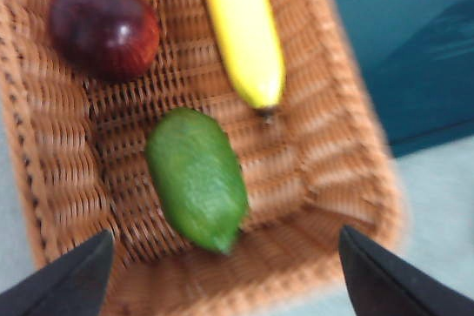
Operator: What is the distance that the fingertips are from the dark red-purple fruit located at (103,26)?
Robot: That's about 15.1 cm.
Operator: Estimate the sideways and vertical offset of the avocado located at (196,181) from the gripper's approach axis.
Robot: It's 1.8 cm to the left and 2.3 cm down in the gripper's frame.
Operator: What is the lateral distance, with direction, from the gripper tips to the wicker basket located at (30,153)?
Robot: 10.3 cm to the left, approximately.
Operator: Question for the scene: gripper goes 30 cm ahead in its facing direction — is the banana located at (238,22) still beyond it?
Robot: nope
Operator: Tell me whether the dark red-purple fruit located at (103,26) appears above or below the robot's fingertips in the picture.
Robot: The dark red-purple fruit located at (103,26) appears above the robot's fingertips in the picture.
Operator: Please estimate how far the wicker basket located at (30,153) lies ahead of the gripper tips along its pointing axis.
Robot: Looks like 8.6 cm.
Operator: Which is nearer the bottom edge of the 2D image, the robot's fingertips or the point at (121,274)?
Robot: The point at (121,274) is closer to the bottom edge than the robot's fingertips.
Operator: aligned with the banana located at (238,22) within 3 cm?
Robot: nope
